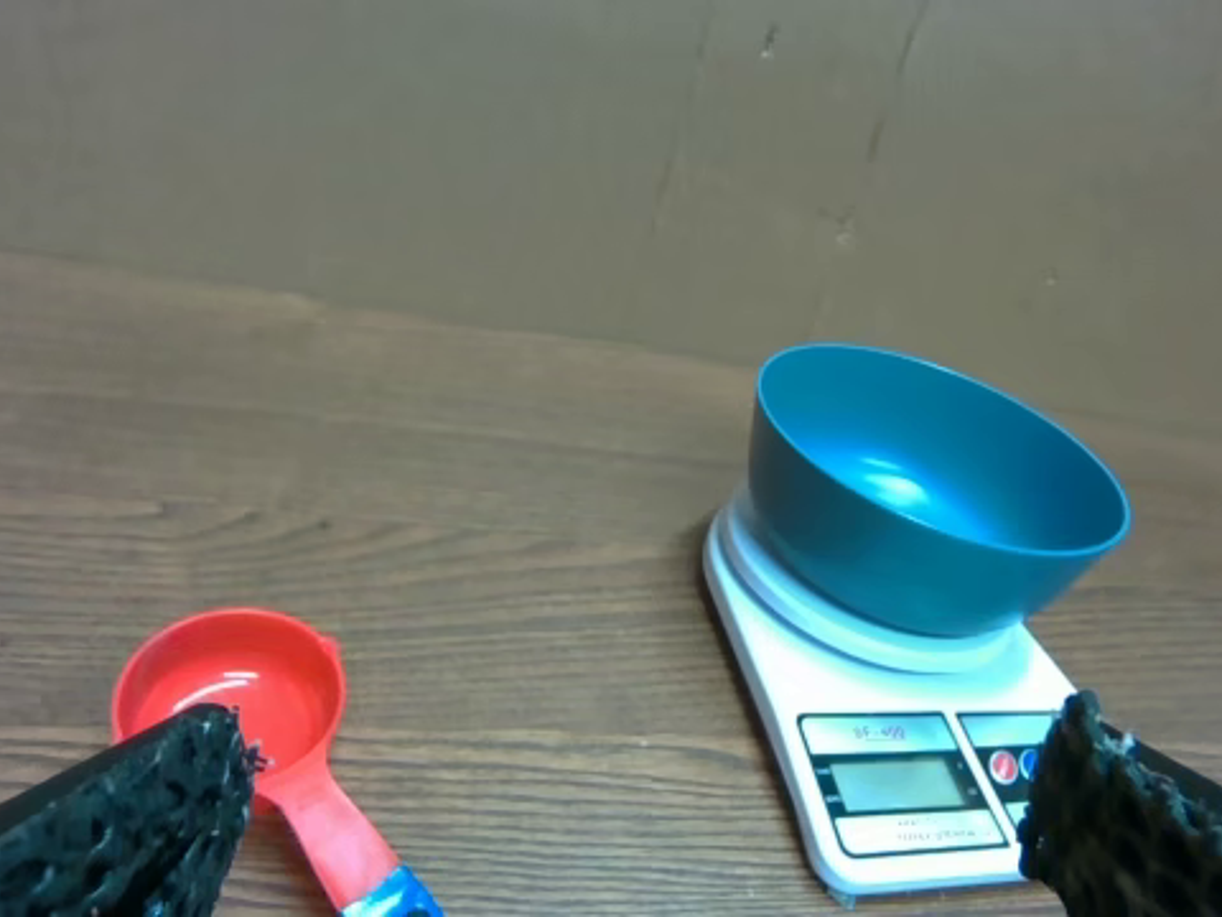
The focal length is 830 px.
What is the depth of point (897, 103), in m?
0.583
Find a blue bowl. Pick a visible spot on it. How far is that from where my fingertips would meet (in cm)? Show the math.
Where the fingertips would meet: pixel (647, 753), depth ≈ 9.5 cm
Blue bowl: pixel (943, 495), depth ≈ 43.0 cm
Ahead = object depth − fingertip depth = 43.0 − 9.5 = 33.5 cm
Right of the fingertips ≈ 15.1 cm
Down from the fingertips ≈ -1.6 cm
Distance = √(ahead² + right² + down²) = √(33.5² + 15.1² + (-1.6)²) = 36.8 cm
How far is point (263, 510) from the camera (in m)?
0.368
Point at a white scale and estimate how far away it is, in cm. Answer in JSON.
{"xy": [910, 717], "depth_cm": 32.6}
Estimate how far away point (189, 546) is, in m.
0.338
